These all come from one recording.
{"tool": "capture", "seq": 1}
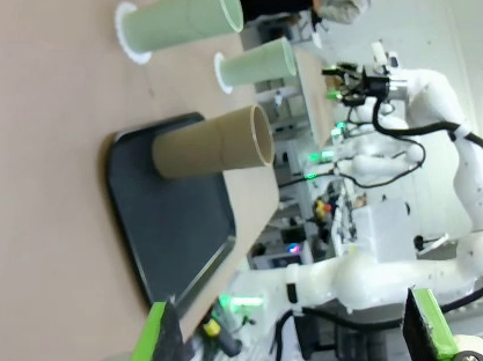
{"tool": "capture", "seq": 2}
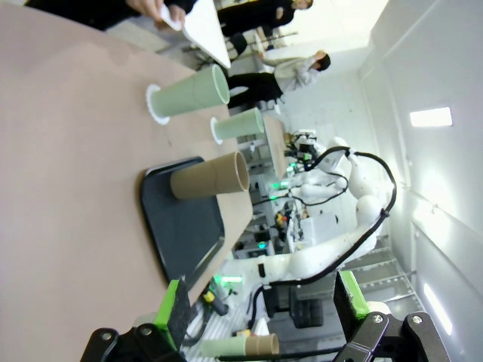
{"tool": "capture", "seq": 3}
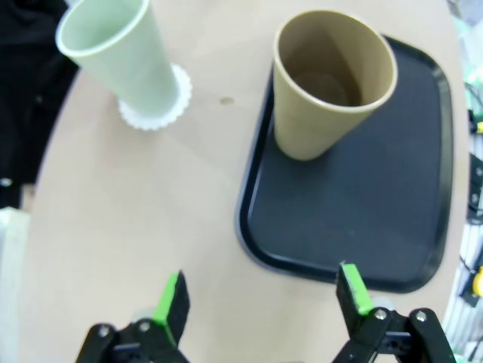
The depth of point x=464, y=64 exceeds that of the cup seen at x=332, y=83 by 0.7 ft.
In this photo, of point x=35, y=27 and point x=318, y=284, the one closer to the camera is point x=318, y=284.
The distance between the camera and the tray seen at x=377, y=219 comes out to 1.0 ft.
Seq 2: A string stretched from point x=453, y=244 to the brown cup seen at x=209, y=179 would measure 10.9 ft.
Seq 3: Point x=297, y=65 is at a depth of 0.8 ft.
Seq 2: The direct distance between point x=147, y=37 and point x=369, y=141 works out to 13.4 ft.
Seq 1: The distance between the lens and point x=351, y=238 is 8.9 ft.
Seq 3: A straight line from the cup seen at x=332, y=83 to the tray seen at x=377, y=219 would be 0.5 ft long.
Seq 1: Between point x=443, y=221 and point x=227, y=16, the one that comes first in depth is point x=227, y=16.
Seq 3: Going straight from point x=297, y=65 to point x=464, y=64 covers 1.9 ft.
